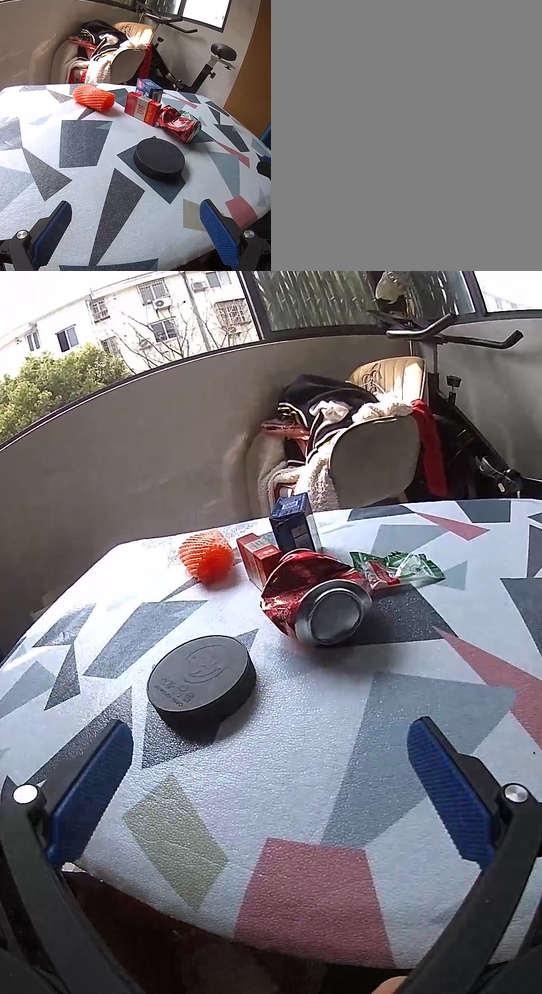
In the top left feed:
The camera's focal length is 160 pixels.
the black disc at pixel <159, 161> est. width ... 9 cm
depth to the black disc at pixel <159, 161> ... 27 cm
dist the chair at pixel <128, 59> to the black disc at pixel <159, 161> ... 83 cm
